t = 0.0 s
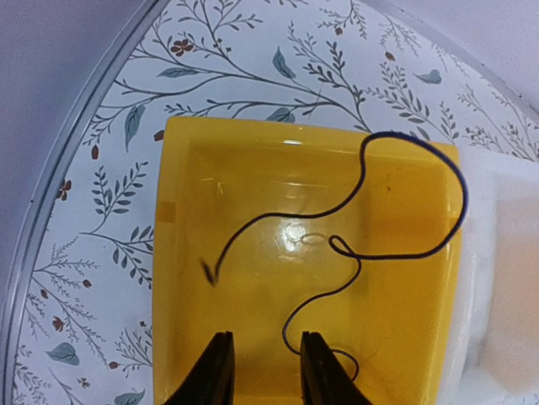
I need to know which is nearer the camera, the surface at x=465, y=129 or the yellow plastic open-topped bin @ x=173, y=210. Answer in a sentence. Comparing the surface at x=465, y=129 and the yellow plastic open-topped bin @ x=173, y=210, the smaller distance from the camera belongs to the yellow plastic open-topped bin @ x=173, y=210.
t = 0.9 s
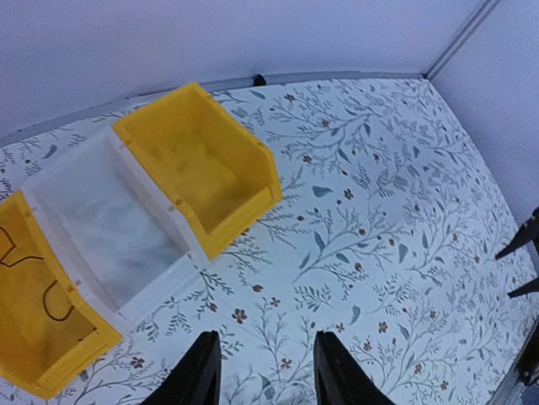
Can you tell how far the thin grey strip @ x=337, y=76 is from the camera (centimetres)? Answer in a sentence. Along the camera's viewing axis, the thin grey strip @ x=337, y=76 is 53.9 cm out.
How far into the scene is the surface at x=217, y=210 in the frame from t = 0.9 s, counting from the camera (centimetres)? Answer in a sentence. The surface at x=217, y=210 in the frame from t = 0.9 s lies at roughly 35.8 cm from the camera.
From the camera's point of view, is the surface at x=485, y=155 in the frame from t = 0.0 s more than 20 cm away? No.
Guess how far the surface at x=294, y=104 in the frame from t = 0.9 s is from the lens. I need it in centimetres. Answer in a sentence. The range from the camera to the surface at x=294, y=104 in the frame from t = 0.9 s is 48.1 cm.
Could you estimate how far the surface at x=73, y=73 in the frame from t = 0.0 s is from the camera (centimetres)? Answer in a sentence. By my estimate, the surface at x=73, y=73 in the frame from t = 0.0 s is 19.7 cm from the camera.
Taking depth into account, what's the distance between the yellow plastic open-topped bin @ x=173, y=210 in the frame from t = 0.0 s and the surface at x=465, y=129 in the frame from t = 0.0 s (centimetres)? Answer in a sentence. Measured point to point, the yellow plastic open-topped bin @ x=173, y=210 in the frame from t = 0.0 s and the surface at x=465, y=129 in the frame from t = 0.0 s are 22.1 cm apart.
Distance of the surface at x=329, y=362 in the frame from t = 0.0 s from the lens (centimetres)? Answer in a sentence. The distance from the camera to the surface at x=329, y=362 in the frame from t = 0.0 s is 7.1 cm.
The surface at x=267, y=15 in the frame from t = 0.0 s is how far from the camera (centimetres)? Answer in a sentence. The camera depth at the surface at x=267, y=15 in the frame from t = 0.0 s is 18.8 cm.
